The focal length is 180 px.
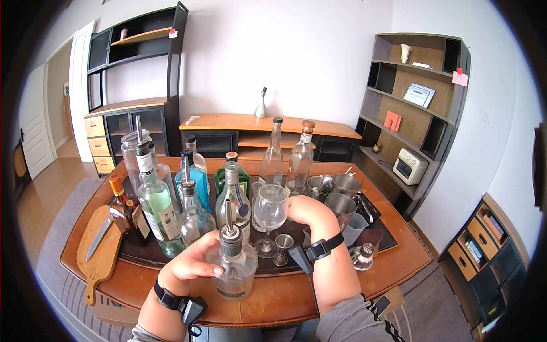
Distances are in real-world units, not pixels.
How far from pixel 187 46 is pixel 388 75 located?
2273mm

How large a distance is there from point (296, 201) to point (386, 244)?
0.414 m

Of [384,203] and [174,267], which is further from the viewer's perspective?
[384,203]

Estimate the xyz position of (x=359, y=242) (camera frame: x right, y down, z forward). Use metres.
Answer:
(0.258, 0.248, 0.488)

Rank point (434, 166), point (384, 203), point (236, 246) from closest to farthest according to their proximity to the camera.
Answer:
point (236, 246), point (384, 203), point (434, 166)

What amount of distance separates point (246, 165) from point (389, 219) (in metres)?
0.688

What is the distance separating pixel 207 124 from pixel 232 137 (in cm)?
25.1

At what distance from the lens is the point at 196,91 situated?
1.563 metres

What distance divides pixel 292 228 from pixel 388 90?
81.78 inches

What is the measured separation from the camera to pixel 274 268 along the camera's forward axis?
0.405m

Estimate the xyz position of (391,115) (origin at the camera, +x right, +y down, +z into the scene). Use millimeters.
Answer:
(1263, -580, 1632)

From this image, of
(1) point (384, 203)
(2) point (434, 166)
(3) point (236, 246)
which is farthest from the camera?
(2) point (434, 166)

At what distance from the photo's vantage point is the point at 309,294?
34.4 cm

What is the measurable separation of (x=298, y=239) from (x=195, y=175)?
1.119 ft

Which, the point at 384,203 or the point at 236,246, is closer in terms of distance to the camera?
the point at 236,246

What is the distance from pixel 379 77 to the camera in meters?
1.611

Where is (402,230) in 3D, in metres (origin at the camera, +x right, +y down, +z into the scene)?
(0.497, 0.261, 0.552)

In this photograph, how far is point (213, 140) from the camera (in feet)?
4.704

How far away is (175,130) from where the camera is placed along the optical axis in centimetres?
148.2

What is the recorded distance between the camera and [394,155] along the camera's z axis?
183.4cm

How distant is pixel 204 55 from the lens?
1.387 meters

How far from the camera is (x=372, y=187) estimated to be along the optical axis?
794 millimetres
